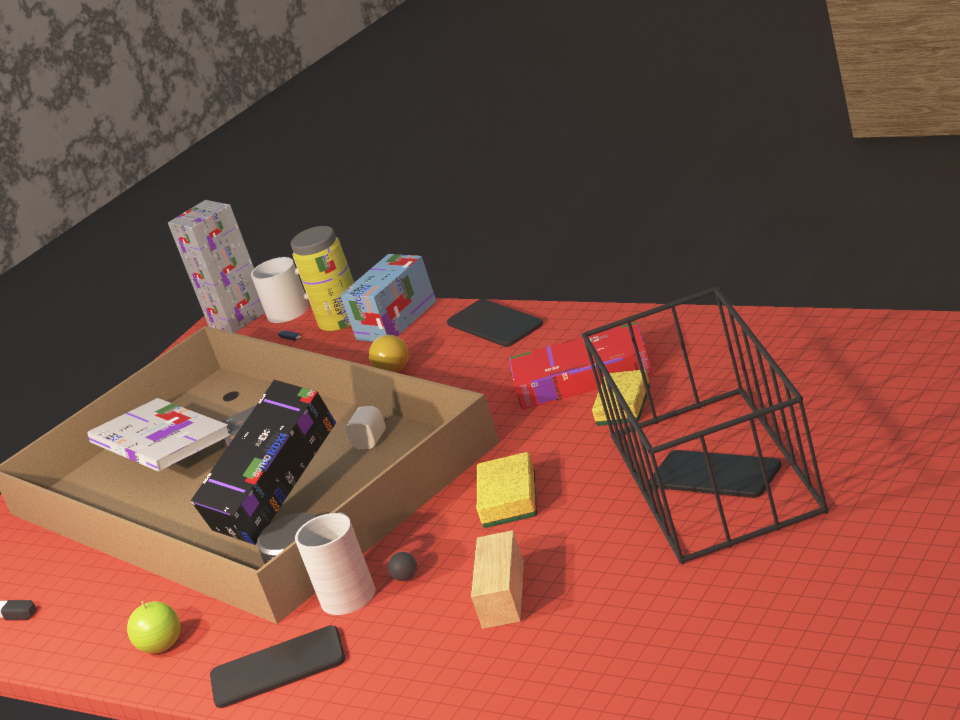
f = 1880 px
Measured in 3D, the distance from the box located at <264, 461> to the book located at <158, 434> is 0.32 m.
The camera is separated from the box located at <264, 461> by 2.33 m.
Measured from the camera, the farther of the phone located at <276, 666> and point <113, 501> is point <113, 501>.
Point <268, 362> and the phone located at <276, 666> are 0.70 m apart.
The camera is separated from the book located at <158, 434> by 2.59 m.
